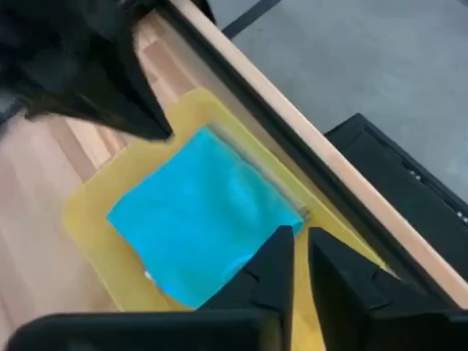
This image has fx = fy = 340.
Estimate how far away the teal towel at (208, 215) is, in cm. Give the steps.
True size ≈ 13.8 cm
Edge pixels: (146, 269), (259, 172)
Size in the image = sqrt((259 - 146)^2 + (269 - 172)^2) = 149 px
Depth = focal length * true size / size in the image = 340 * 13.8 / 149 = 31.5 cm
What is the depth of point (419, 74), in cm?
127.2
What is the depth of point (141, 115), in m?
0.212
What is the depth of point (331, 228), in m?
0.323
